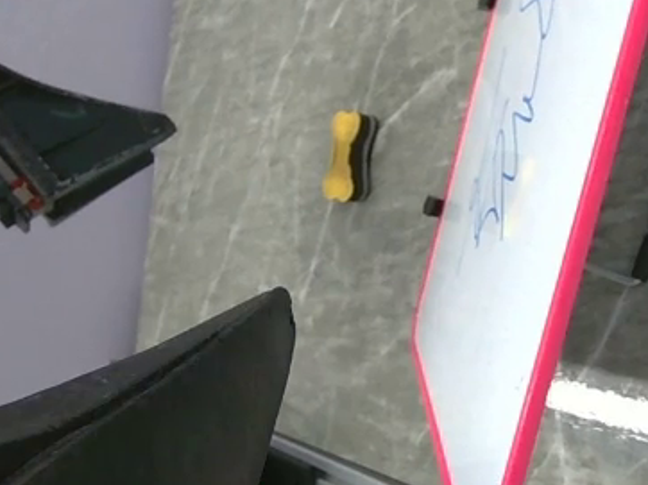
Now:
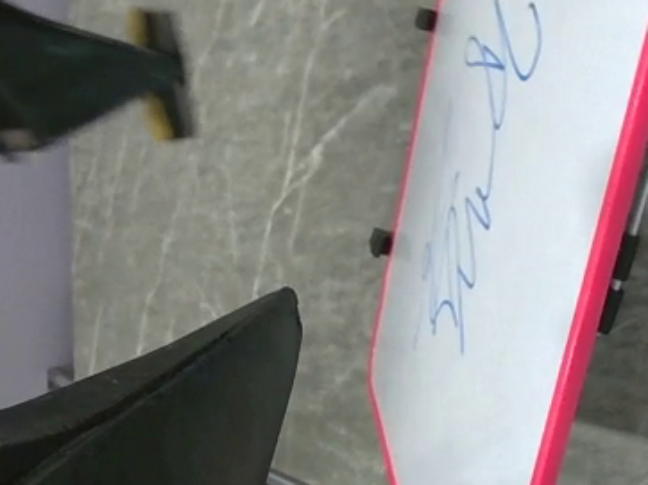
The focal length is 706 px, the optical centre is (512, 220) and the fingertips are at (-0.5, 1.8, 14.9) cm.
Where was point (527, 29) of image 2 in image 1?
out of view
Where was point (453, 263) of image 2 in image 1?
[499, 171]
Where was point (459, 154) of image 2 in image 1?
[508, 83]
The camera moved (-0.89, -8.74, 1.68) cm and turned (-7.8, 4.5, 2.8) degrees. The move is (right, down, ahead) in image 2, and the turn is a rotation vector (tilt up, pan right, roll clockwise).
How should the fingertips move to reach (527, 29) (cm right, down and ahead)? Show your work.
Same point in image 1: out of view, so can't triangulate
Depth ≈ 26.7 cm
Right of the camera = (x - centre x) · depth / focal length = (527 - 512) · 26.7 / 706 = 0.6 cm
Down from the camera = (y - centre y) · depth / focal length = (29 - 220) · 26.7 / 706 = -7.2 cm
From the fingertips = (right, down, depth) - fingertips = (0.6, -7.2, 26.7) - (-0.5, 1.8, 14.9) = (1.1, -9.0, 11.8) cm
Is that point where the fingertips would close? no
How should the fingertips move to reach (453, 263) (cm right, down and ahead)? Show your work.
Same point in image 1: (499, 171)
Lens distortion: small
Without the rotation = (499, 171) rotated by (7.8, -4.5, -2.8) degrees = (438, 75)
Disparity in y = 75 - 263 = -188 px
Pixels from centre = 75 - 220 = -145 px
Depth = (focal length · move down - pixels from centre · move ahead) / disparity = (706 · (-8.74) - (-145) · 1.68) / (-188) = (-6170.44 - (-243.6)) / (-188) = -5926.84 / (-188) = 31.5 cm
Right of the camera = (x - centre x) · depth / focal length = (453 - 512) · 31.5 / 706 = -2.6 cm
Down from the camera = (y - centre y) · depth / focal length = (263 - 220) · 31.5 / 706 = 1.9 cm
From the fingertips = (right, down, depth) - fingertips = (-2.6, 1.9, 31.5) - (-0.5, 1.8, 14.9) = (-2.1, 0.1, 16.6) cm
Is that point where the fingertips would close? no
